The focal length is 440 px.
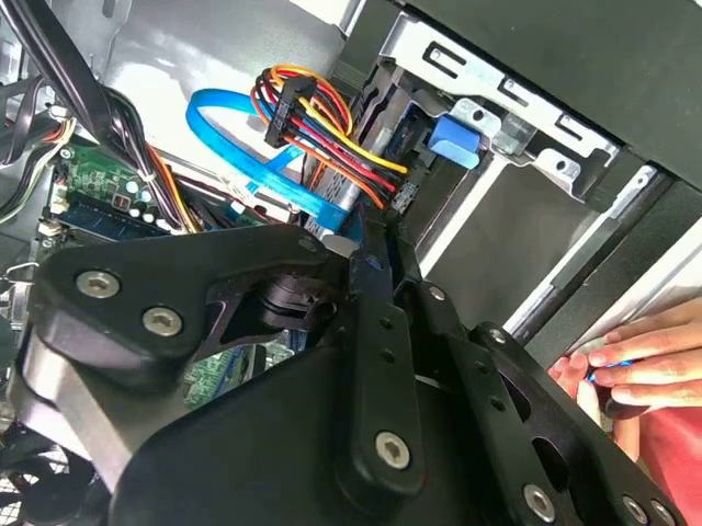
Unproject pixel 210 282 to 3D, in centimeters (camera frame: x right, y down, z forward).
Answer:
(-2.6, 0.4, 8.2)

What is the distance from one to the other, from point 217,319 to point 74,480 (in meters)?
0.321

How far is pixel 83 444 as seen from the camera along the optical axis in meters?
0.065

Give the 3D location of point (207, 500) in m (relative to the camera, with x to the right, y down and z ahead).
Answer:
(-0.017, 0.029, 0.053)

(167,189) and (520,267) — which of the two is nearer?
(520,267)

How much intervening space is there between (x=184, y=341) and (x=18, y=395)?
0.107 ft

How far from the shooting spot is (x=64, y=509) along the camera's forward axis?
29.9 centimetres

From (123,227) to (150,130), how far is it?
0.066m

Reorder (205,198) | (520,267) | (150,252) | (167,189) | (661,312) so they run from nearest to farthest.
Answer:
1. (150,252)
2. (520,267)
3. (167,189)
4. (205,198)
5. (661,312)

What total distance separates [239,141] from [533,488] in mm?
276

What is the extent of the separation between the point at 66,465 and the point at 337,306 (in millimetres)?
341

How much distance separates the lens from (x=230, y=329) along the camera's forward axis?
0.103m

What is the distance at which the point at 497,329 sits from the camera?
0.401 ft

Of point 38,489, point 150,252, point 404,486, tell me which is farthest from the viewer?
point 38,489

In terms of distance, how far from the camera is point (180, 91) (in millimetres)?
275

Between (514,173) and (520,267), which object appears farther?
(514,173)

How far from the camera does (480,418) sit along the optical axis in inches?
3.03

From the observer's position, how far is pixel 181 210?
0.241m

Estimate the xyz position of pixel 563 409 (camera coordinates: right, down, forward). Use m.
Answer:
(0.048, 0.033, 0.097)

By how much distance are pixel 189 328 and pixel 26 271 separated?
30.6 centimetres

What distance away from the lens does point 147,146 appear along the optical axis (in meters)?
0.226

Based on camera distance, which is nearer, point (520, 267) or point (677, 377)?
point (520, 267)

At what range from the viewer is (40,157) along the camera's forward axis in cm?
26.8
